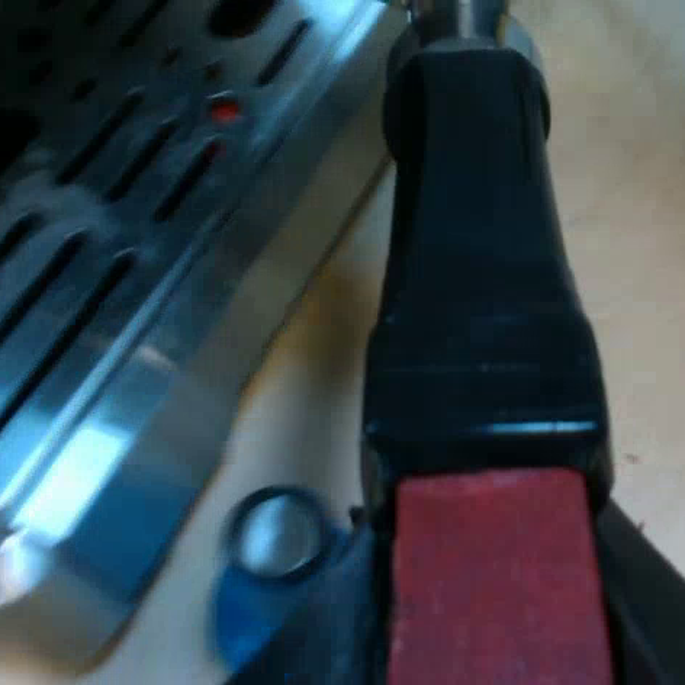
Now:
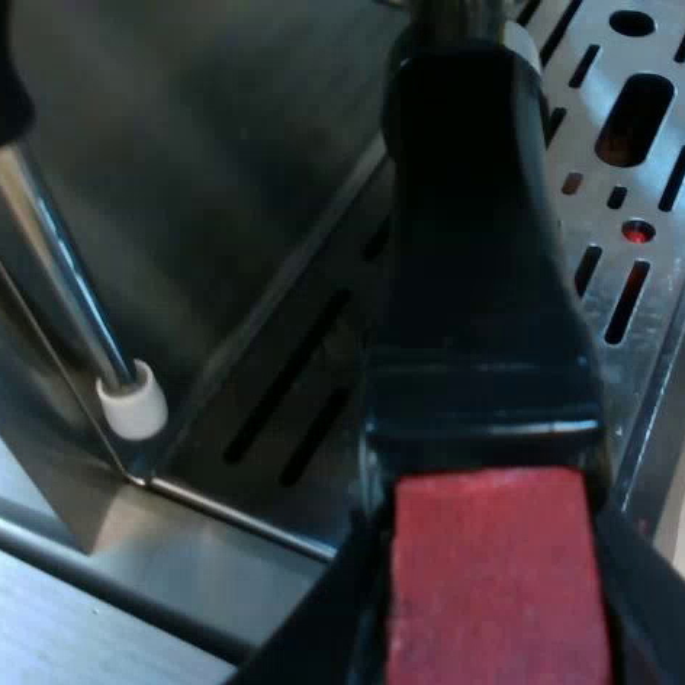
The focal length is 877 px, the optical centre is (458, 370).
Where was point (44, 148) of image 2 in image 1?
out of view
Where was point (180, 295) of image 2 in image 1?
out of view
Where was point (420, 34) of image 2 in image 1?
moved
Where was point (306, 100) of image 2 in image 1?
out of view
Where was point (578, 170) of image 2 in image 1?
[181, 42]
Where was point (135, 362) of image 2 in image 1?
out of view
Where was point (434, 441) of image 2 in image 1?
moved
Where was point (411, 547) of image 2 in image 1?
moved
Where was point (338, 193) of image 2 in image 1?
out of view
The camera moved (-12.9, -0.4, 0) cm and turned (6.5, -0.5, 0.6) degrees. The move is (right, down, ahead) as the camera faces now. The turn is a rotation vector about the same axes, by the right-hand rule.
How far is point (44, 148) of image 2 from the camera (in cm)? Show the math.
In image 1: out of view, so can't triangulate
Estimated depth ≈ 15.7 cm
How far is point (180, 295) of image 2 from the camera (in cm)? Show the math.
In image 1: out of view, so can't triangulate
Estimated depth ≈ 21.4 cm
